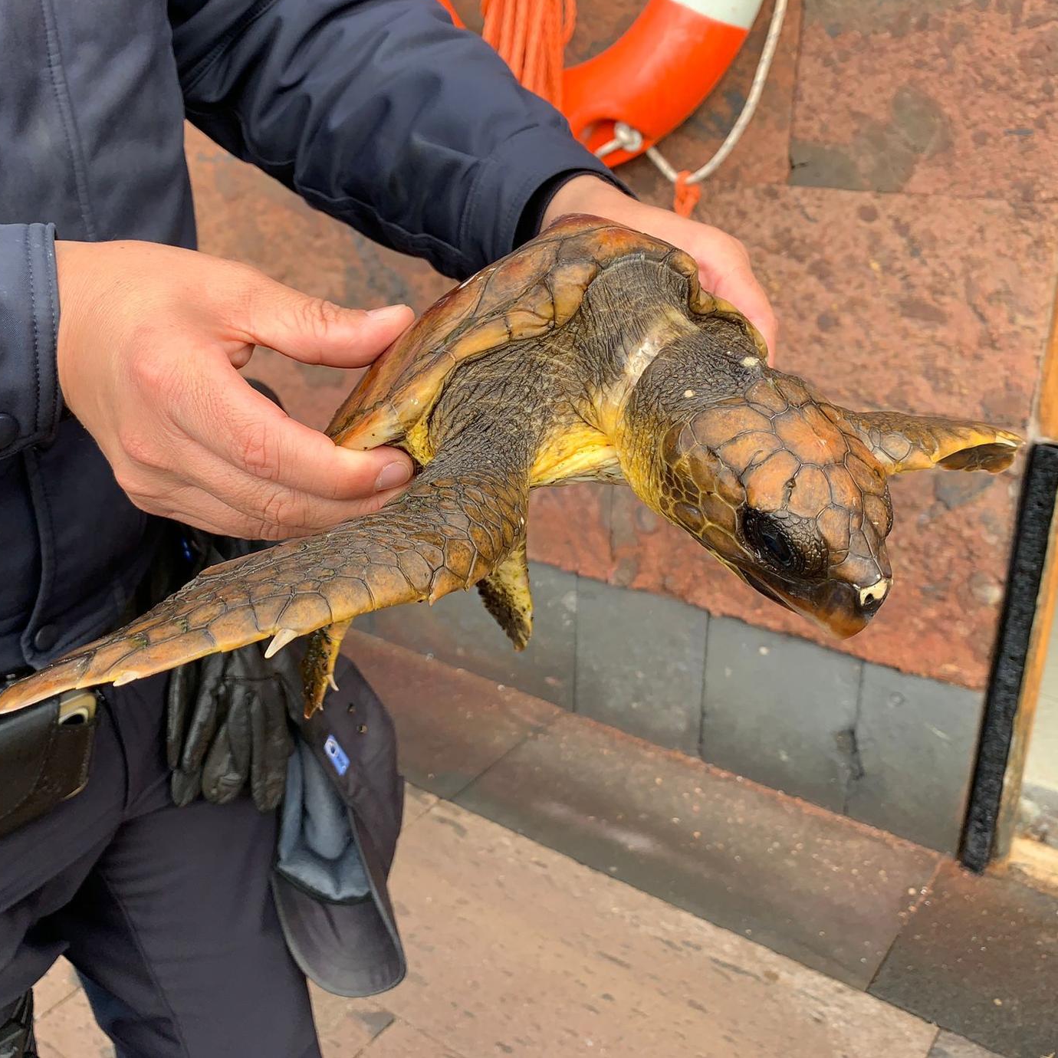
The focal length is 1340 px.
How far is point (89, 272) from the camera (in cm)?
50.2
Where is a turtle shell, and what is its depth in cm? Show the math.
Pixel: (497, 320)
Edges: (328, 425), (653, 238)
Apparent size = sqrt((653 - 328)**2 + (425 - 238)**2) = 375 px
Actual size ~ 18.4 cm
Distance = focal length * actual size / apparent size = 1340 * 18.4 / 375 = 65.7 cm
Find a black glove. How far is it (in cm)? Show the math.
Pixel: (230, 701)
Edges: (230, 799), (248, 382)
Apparent size = sqrt((248 - 230)**2 + (799 - 382)**2) = 417 px
Actual size ~ 21.6 cm
Distance = focal length * actual size / apparent size = 1340 * 21.6 / 417 = 69.4 cm
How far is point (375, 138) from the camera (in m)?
0.68
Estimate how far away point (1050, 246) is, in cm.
98.9
